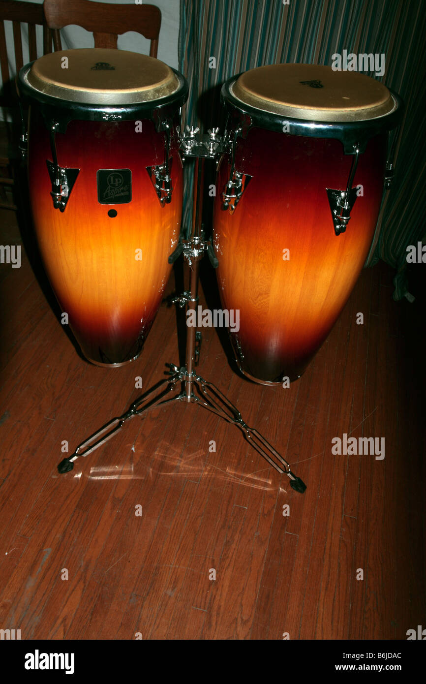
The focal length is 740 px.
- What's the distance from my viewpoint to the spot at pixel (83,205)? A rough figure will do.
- 57 in
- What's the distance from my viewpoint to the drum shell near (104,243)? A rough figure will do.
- 58 in
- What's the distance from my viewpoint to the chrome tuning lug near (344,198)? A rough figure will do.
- 55 in
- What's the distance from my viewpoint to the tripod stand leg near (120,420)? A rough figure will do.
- 72 in
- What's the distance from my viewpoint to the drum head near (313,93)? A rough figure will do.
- 55 in
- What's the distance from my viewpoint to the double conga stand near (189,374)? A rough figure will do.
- 72 in
